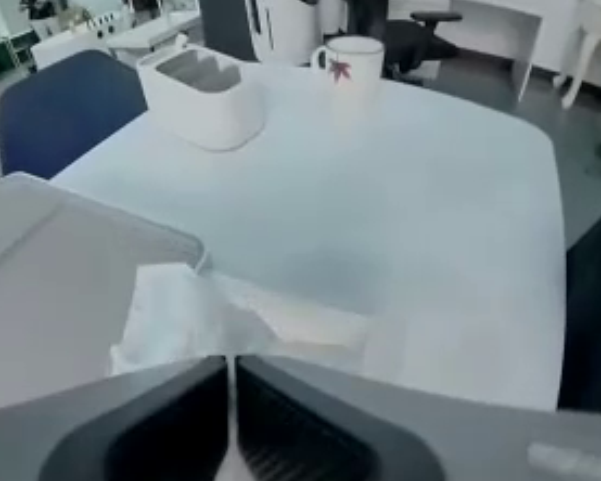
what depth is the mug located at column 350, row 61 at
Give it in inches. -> It's 14.9 inches away.
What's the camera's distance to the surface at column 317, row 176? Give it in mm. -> 362 millimeters, roughly.
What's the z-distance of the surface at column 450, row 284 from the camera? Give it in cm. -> Estimated at 27.9 centimeters.
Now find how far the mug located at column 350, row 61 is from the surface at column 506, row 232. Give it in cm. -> Estimated: 26.4 centimeters.
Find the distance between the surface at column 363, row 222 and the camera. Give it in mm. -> Roughly 321 millimeters from the viewpoint.
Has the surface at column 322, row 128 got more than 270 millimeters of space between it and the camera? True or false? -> true
